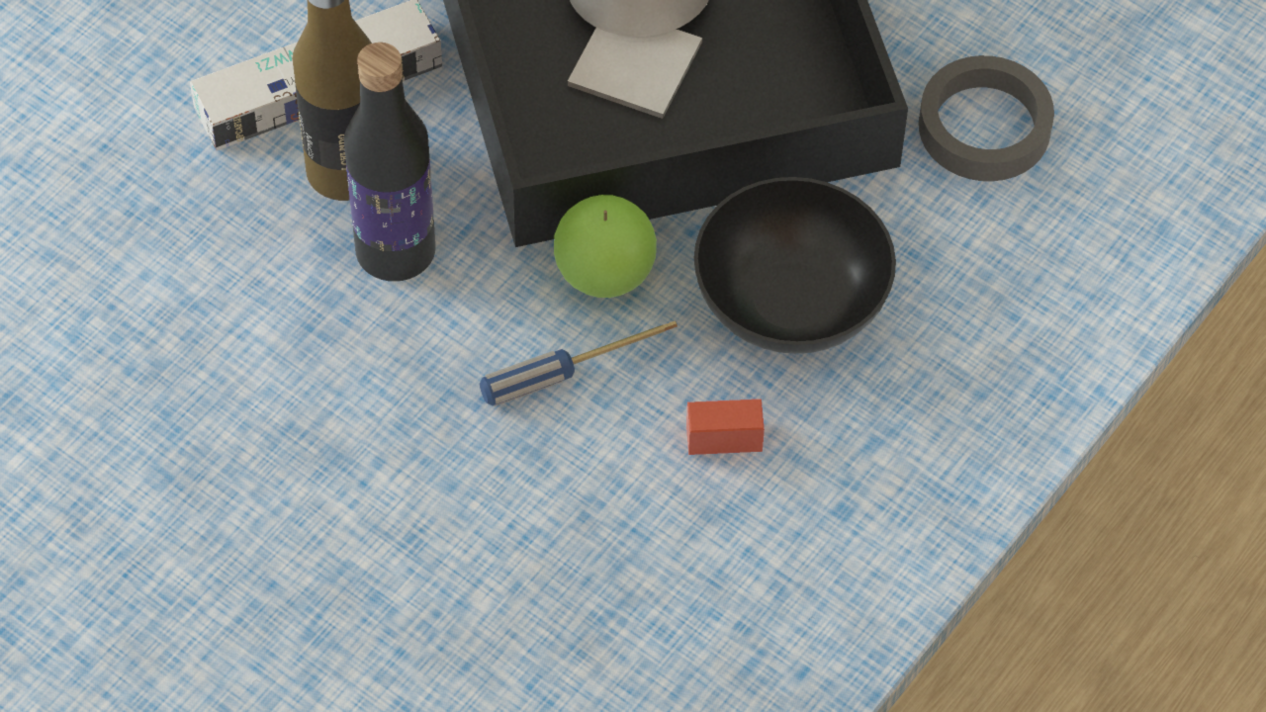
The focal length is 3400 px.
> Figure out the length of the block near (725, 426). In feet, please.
0.2
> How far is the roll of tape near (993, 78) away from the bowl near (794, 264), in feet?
0.8
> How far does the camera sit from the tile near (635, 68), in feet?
8.6
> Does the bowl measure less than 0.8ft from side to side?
Yes.
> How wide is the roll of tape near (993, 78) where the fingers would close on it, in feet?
0.3
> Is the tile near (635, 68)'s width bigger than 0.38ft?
No.
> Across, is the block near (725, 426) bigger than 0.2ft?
No.
